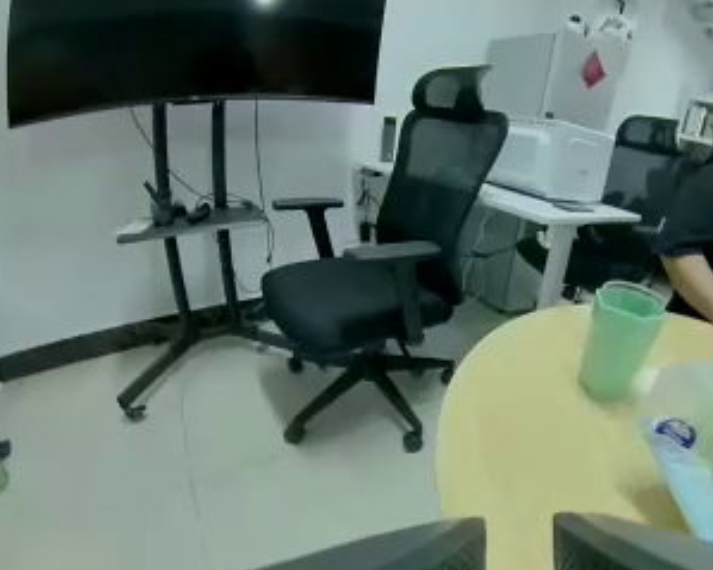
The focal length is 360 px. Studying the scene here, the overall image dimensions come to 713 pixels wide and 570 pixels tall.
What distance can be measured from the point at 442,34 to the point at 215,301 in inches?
85.12

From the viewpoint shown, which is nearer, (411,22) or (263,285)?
(263,285)

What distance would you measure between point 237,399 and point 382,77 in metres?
1.959

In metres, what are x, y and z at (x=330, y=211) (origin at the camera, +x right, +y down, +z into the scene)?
(-0.170, -0.453, 2.356)

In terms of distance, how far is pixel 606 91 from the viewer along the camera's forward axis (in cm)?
195.0

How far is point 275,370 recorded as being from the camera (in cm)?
189.3

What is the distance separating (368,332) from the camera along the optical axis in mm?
1129

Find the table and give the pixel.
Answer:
[521, 442]

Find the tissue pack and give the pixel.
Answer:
[709,432]

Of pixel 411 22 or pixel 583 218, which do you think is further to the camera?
pixel 411 22

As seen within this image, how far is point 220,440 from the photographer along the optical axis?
1.523 metres

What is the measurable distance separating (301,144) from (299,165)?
121mm

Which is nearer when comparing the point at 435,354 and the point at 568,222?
the point at 568,222

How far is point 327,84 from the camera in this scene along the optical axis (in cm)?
158.2

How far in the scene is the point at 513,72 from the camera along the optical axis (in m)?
2.112

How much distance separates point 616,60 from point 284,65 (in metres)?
2.900

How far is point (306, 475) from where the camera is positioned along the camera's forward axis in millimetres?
1323

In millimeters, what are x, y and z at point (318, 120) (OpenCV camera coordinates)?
(-260, -936, 2145)

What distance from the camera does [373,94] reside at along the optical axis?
5.410 ft
